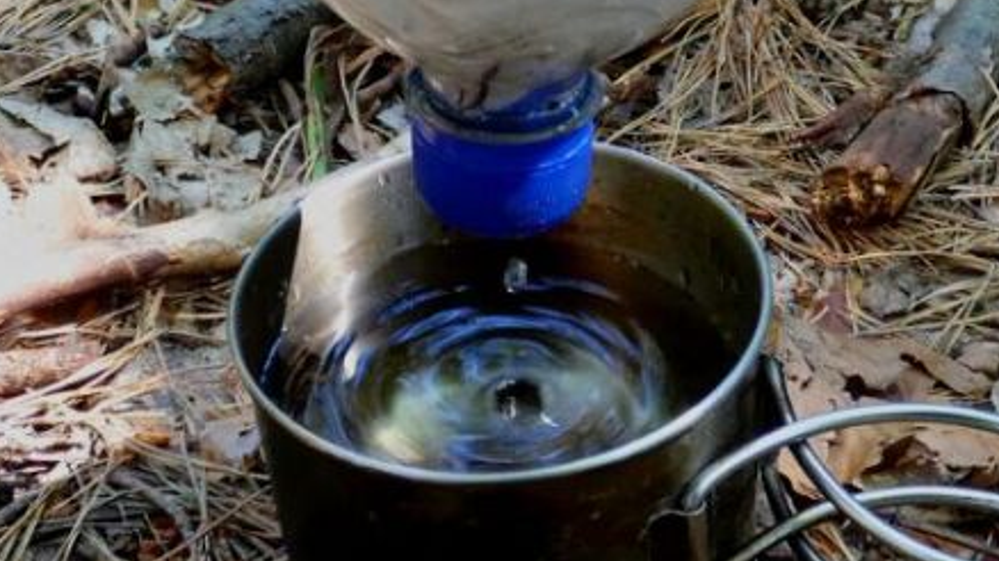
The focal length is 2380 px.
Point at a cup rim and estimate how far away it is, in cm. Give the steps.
Pixel: (534, 473)
Edge pixels: (252, 384), (772, 320)
Size in the image = sqrt((772 - 252)^2 + (384 - 320)^2) = 524 px
Actual size: about 8.5 cm
Distance from the camera = focal length * actual size / size in the image = 2380 * 8.5 / 524 = 38.6 cm
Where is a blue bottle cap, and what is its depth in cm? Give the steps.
Pixel: (505, 158)
Edge pixels: (411, 169), (589, 147)
Size in the image = sqrt((589 - 411)^2 + (169 - 147)^2) = 179 px
Actual size: about 2.9 cm
Distance from the camera = focal length * actual size / size in the image = 2380 * 2.9 / 179 = 38.6 cm
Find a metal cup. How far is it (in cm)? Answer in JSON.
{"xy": [626, 516], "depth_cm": 38.7}
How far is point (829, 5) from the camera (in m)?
0.597
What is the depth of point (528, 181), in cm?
38.0
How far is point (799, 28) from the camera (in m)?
0.587
